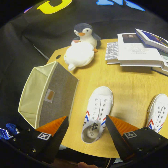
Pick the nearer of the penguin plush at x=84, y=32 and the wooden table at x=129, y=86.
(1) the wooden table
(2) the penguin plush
1
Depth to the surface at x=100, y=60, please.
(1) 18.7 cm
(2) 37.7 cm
2
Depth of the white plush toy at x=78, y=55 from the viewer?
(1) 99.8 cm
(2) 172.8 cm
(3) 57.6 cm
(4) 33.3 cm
4
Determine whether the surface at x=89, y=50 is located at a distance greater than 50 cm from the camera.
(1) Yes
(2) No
2
